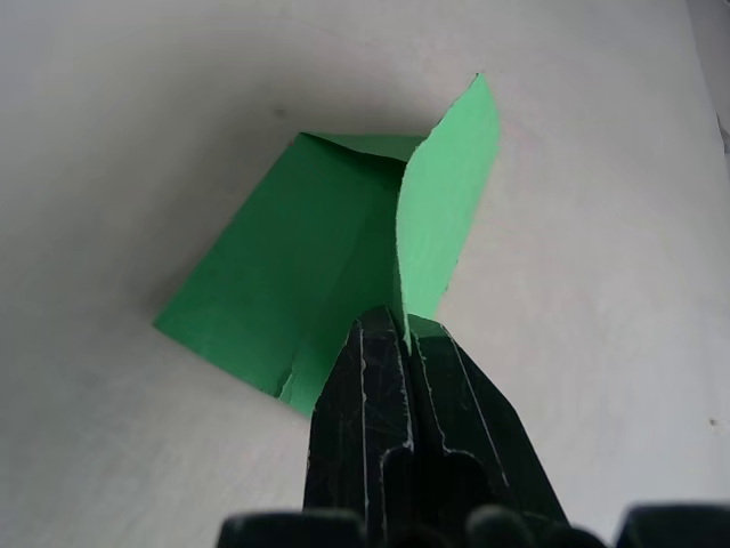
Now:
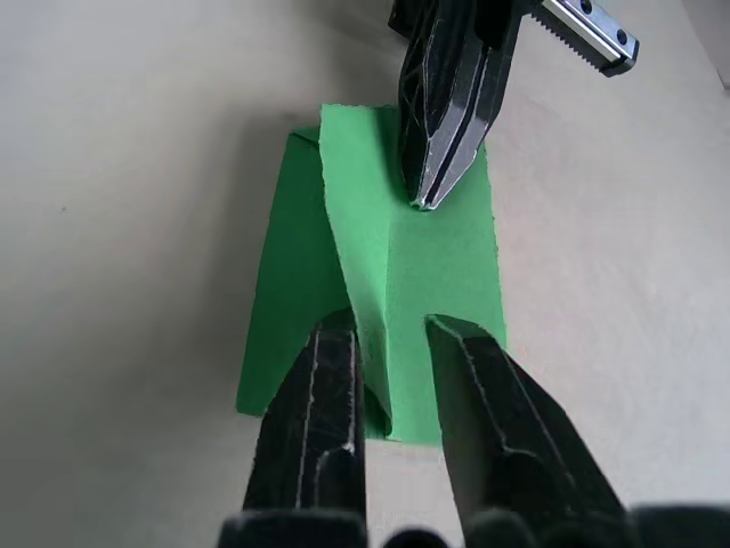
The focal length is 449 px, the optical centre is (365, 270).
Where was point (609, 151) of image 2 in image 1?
[588, 179]
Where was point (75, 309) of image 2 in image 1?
[73, 247]
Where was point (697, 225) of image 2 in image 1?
[662, 260]
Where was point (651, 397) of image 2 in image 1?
[579, 406]
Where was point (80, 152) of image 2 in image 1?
[96, 115]
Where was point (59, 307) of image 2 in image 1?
[60, 243]
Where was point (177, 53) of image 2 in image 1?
[194, 39]
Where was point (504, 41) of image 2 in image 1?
moved
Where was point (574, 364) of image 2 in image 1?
[510, 365]
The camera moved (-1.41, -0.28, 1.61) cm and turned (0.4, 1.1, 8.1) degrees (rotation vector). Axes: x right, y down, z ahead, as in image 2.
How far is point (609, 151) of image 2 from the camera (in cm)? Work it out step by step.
Match in image 1: (588, 179)
Lens distortion: small
Corrected for the turn = (588, 179) rotated by (-0.4, -1.1, -8.1) degrees = (562, 153)
Parallax in x = 562 - 609 = -47 px
Pixels from centre = 562 - 365 = 197 px
Depth = (focal length * move right - pixels from centre * move ahead) / parallax = (449 * (-1.41) - 197 * 1.61) / (-47) = (-633.09 - 317.17) / (-47) = -950.26 / (-47) = 20.2 cm
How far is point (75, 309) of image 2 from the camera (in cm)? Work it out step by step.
Match in image 1: (73, 247)
Lens distortion: small
Corrected for the turn = (73, 247) rotated by (-0.4, -1.1, -8.1) degrees = (60, 292)
Parallax in y = 292 - 309 = -17 px
Pixels from centre = 292 - 270 = 22 px
Depth = (focal length * move down - pixels from centre * move ahead) / parallax = (449 * (-0.28) - 22 * 1.61) / (-17) = (-125.72 - 35.42) / (-17) = -161.14 / (-17) = 9.5 cm
